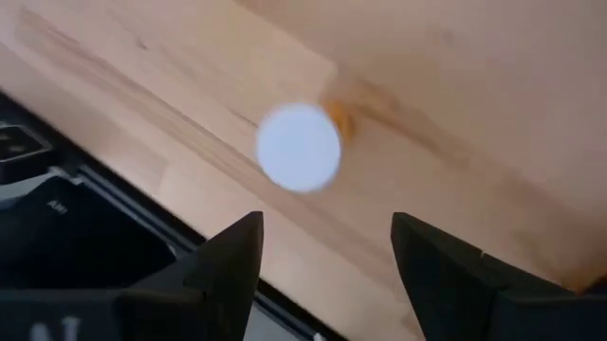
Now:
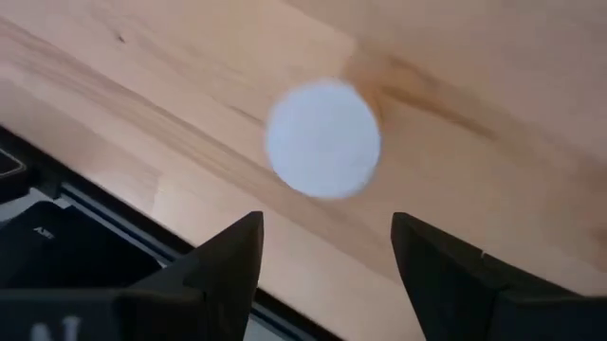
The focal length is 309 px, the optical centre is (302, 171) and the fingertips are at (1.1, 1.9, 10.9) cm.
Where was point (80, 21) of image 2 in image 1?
[109, 28]
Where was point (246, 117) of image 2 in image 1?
[242, 120]
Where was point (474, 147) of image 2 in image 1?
[425, 160]
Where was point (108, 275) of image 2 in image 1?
[113, 248]
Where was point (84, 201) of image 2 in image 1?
[98, 181]
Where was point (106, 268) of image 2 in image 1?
[112, 242]
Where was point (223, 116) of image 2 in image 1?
[223, 118]
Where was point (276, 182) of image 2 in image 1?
[264, 176]
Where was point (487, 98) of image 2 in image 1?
[437, 122]
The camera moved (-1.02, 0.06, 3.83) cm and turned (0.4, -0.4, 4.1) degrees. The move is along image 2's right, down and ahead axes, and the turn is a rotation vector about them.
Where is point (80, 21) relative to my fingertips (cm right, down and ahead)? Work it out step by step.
In image 1: (109, 28)
Lens distortion: small
Without the rotation = (109, 28) rotated by (-0.4, 0.4, -4.1) degrees = (103, 45)
Parallax in y = 45 - 21 = 24 px
Pixels from centre = 45 - 171 = -126 px
Depth = (focal length × move down - pixels from centre × move ahead) / parallax = (309 × 0.06 - (-126) × 3.83) / 24 = (18.54 - (-482.58)) / 24 = 501.12 / 24 = 20.9 cm
Right of the camera ≈ -15.3 cm
Down from the camera ≈ -10.3 cm
From the fingertips = (right, down, depth) - fingertips = (-15.3, -10.3, 20.9) - (1.1, 1.9, 10.9) = (-16.4, -12.2, 10.0) cm
Is that point where the fingertips would close? no
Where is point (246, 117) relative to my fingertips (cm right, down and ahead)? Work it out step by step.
In image 1: (242, 120)
Lens distortion: small
Without the rotation = (242, 120) rotated by (-0.4, 0.4, -4.1) degrees = (241, 127)
Parallax in y = 127 - 117 = 10 px
Pixels from centre = 127 - 171 = -44 px
Depth = (focal length × move down - pixels from centre × move ahead) / parallax = (309 × 0.06 - (-44) × 3.83) / 10 = (18.54 - (-168.52)) / 10 = 187.06 / 10 = 18.7 cm
Right of the camera = (x - centre x) × depth / focal length = (246 - 302) × 18.7 / 309 = -3.4 cm
Down from the camera = (y - centre y) × depth / focal length = (117 - 171) × 18.7 / 309 = -3.3 cm
From the fingertips = (right, down, depth) - fingertips = (-3.4, -3.3, 18.7) - (1.1, 1.9, 10.9) = (-4.5, -5.2, 7.8) cm
Is that point where the fingertips would close? no
